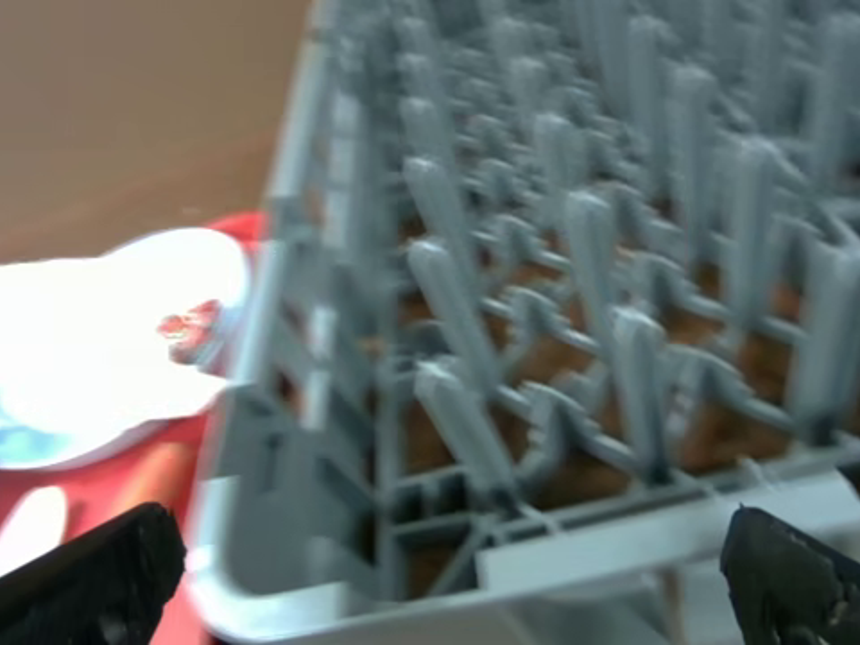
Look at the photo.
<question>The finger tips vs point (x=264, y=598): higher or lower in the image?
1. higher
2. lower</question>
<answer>1</answer>
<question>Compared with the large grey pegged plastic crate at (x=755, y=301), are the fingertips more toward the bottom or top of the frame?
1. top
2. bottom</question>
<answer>2</answer>
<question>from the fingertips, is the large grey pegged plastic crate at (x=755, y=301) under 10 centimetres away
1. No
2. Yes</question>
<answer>1</answer>
